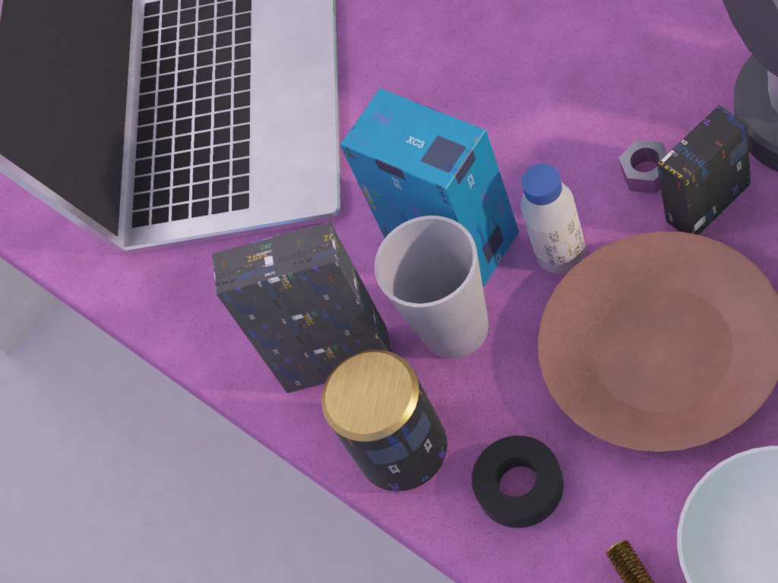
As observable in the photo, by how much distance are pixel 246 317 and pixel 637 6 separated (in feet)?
1.589

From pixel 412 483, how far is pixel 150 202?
1.261ft

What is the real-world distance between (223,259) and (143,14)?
1.510 ft

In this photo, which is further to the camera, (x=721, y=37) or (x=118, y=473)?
(x=118, y=473)

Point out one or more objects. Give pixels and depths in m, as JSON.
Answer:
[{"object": "bottle", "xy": [551, 219], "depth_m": 1.149}, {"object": "box", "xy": [299, 304], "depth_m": 1.107}]

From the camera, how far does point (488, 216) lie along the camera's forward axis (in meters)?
1.182

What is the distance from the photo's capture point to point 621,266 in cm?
119.0

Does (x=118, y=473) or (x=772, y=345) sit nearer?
(x=772, y=345)

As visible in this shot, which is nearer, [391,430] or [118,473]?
[391,430]

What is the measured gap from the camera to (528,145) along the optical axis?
50.66 inches

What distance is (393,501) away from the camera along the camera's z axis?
3.795 ft

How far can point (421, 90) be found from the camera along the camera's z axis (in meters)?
1.344

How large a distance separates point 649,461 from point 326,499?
1.099 metres

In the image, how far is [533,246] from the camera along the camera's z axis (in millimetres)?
1200

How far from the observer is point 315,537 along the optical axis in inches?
84.30

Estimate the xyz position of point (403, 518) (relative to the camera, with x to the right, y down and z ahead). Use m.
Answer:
(0.012, 0.177, 1.147)

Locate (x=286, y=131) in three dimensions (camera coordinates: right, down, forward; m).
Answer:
(-0.094, -0.146, 1.344)

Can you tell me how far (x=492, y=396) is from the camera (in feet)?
3.869
